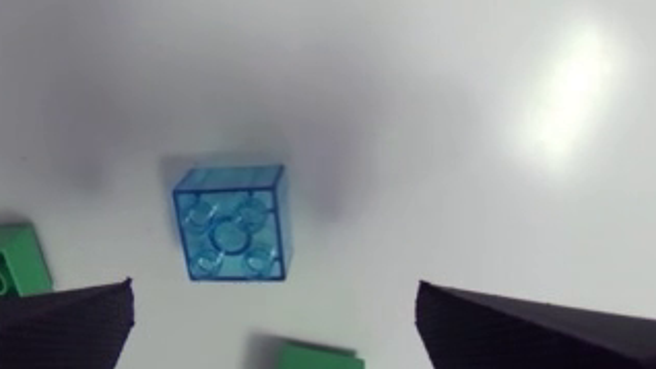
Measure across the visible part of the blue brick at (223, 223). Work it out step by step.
True size ≈ 3.2 cm
Endpoints: (176, 224), (281, 222)
Size in the image = sqrt((281 - 176)^2 + (224 - 222)^2) = 105 px
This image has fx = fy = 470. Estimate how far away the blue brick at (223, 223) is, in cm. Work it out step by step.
Distance from the camera = focal length * true size / size in the image = 470 * 3.2 / 105 = 14.3 cm
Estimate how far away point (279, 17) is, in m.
0.13
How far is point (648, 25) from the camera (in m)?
0.11
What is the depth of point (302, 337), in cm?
17.1
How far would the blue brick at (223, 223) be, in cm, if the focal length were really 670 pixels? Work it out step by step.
Distance from the camera = focal length * true size / size in the image = 670 * 3.2 / 105 = 20.4 cm
